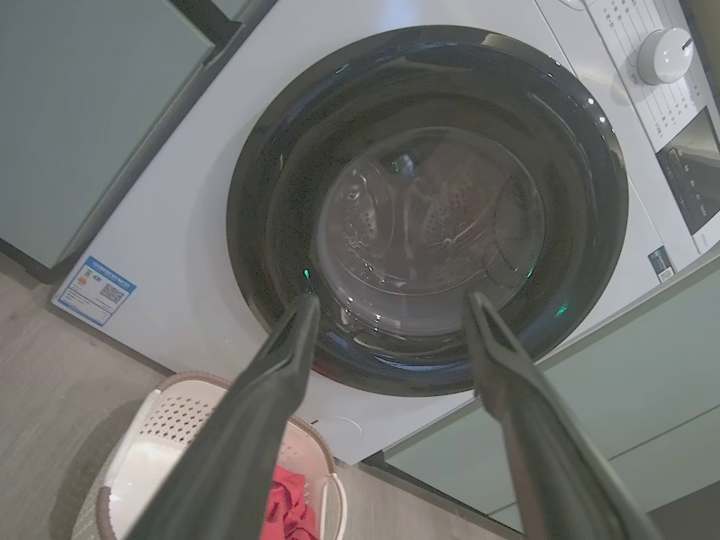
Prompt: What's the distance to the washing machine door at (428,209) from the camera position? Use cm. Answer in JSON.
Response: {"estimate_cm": 47.8}

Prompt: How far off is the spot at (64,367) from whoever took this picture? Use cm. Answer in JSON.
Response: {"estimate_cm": 56.2}

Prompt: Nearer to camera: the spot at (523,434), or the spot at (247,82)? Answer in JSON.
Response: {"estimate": "spot at (523,434)"}

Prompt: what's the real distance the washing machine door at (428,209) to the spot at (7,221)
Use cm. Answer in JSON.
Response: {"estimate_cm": 54.9}

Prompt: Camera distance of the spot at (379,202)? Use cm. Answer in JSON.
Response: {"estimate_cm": 47.9}

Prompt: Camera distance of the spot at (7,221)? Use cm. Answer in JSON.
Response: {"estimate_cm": 50.8}

